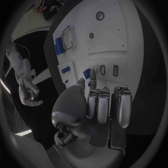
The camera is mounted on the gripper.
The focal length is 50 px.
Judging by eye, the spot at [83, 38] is 125 mm from the camera.
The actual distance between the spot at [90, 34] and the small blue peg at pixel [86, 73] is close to 91 mm.
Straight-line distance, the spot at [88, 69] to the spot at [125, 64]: 106 mm.
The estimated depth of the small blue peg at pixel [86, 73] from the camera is 143 mm.
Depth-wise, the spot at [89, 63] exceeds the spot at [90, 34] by 43 mm.
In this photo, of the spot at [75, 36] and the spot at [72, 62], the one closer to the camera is the spot at [75, 36].
